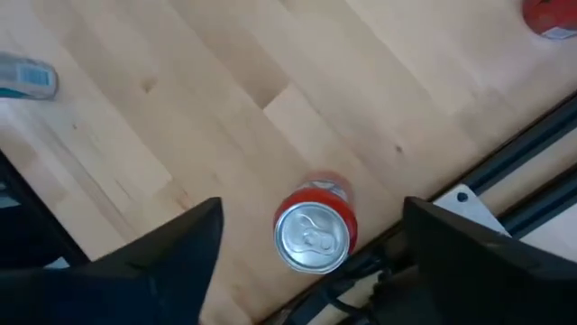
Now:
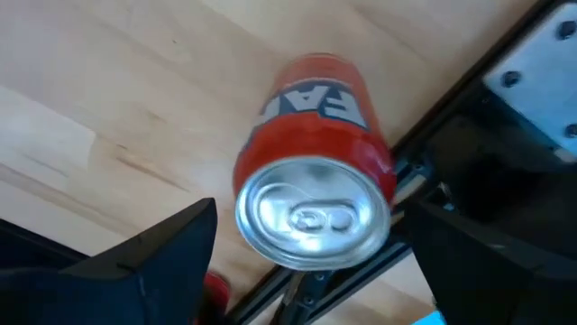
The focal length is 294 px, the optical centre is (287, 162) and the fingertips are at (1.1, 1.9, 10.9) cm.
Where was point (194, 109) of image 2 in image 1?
[242, 181]
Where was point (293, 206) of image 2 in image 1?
[307, 226]
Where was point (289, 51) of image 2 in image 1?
[314, 165]
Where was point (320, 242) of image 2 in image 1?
[311, 256]
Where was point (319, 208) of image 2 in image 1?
[318, 233]
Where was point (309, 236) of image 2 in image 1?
[307, 249]
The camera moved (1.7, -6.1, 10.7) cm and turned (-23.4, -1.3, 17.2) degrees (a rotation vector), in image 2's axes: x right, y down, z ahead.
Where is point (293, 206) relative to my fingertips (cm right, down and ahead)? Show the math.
In image 1: (307, 226)
Lens distortion: small
With the camera's turn undone = (307, 226) rotated by (23.4, 1.3, -17.2) degrees = (314, 96)
Parallax in y = 96 - 206 = -110 px
Pixels from centre = 96 - 162 = -66 px
Depth = (focal length * move down - pixels from centre * move ahead) / parallax = (294 * (-6.1) - (-66) * 10.7) / (-110) = (-1793.4 - (-706.2)) / (-110) = -1087.2 / (-110) = 9.9 cm
Right of the camera = (x - centre x) * depth / focal length = (293 - 287) * 9.9 / 294 = 0.2 cm
Down from the camera = (y - centre y) * depth / focal length = (206 - 162) * 9.9 / 294 = 1.5 cm
Offset = (right, down, depth) - fingertips = (0.2, 1.5, 9.9) - (1.1, 1.9, 10.9) = (-0.9, -0.4, -1.0) cm
Between the fingers? yes
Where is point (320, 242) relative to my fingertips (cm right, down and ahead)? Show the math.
In image 1: (311, 256)
Lens distortion: small
With the camera's turn undone = (311, 256) rotated by (23.4, 1.3, -17.2) degrees = (325, 123)
Parallax in y = 123 - 242 = -119 px
Pixels from centre = 123 - 162 = -39 px
Depth = (focal length * move down - pixels from centre * move ahead) / parallax = (294 * (-6.1) - (-39) * 10.7) / (-119) = (-1793.4 - (-417.3)) / (-119) = -1376.1 / (-119) = 11.6 cm
Right of the camera = (x - centre x) * depth / focal length = (320 - 287) * 11.6 / 294 = 1.3 cm
Down from the camera = (y - centre y) * depth / focal length = (242 - 162) * 11.6 / 294 = 3.2 cm
Offset = (right, down, depth) - fingertips = (1.3, 3.2, 11.6) - (1.1, 1.9, 10.9) = (0.2, 1.3, 0.7) cm
Between the fingers? maybe
